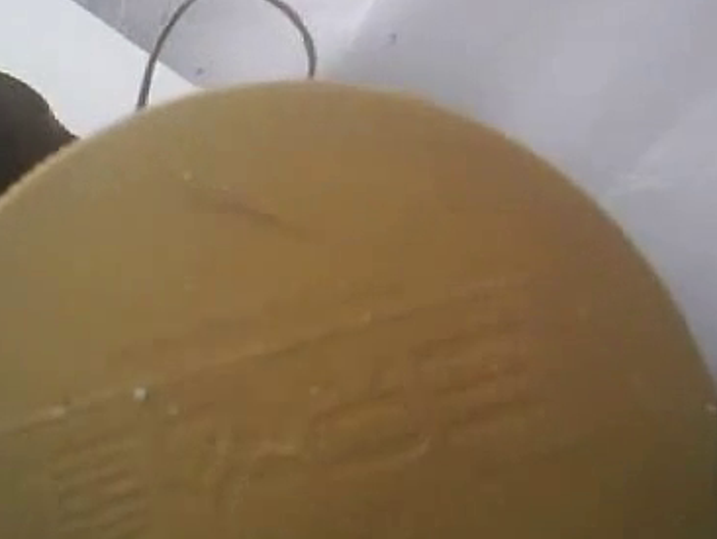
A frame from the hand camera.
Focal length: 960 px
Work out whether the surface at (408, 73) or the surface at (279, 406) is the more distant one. the surface at (408, 73)
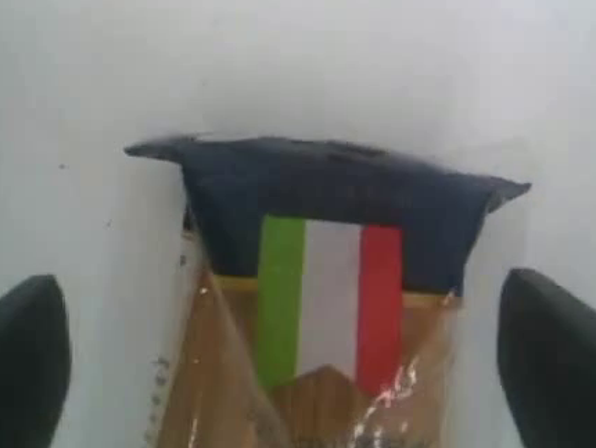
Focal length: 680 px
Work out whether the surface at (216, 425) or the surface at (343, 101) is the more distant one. the surface at (343, 101)
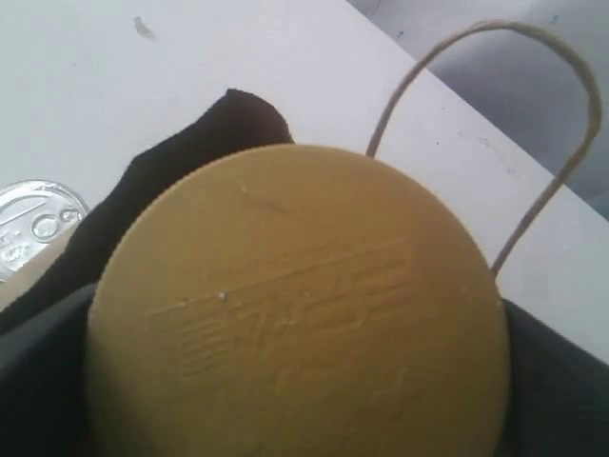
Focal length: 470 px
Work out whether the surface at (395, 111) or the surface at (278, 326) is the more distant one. the surface at (395, 111)
